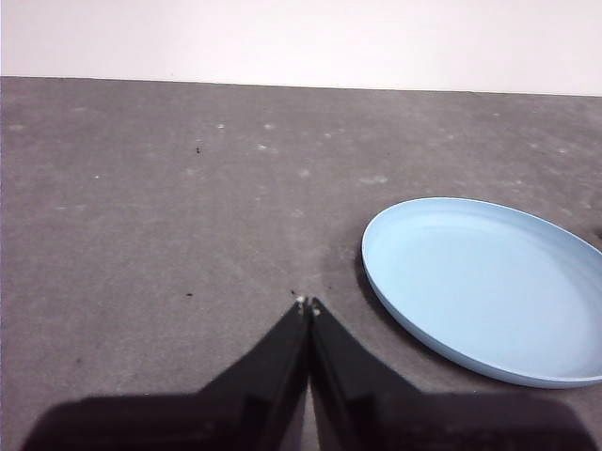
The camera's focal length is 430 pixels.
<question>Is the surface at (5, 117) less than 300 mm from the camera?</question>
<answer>No.</answer>
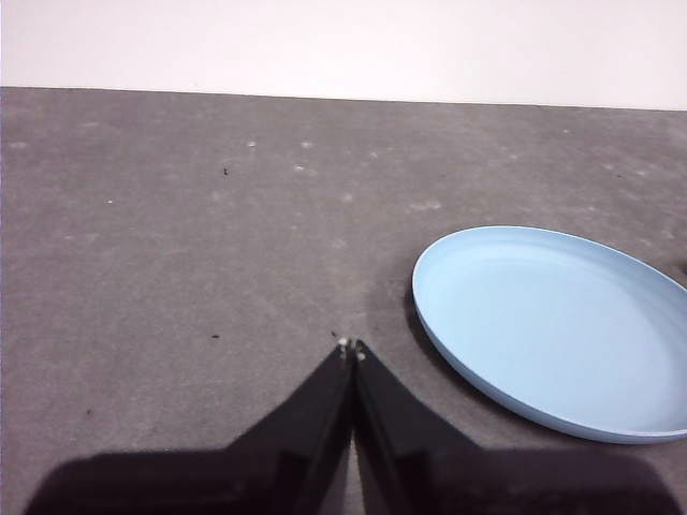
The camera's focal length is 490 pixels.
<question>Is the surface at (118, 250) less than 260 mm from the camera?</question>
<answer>No.</answer>
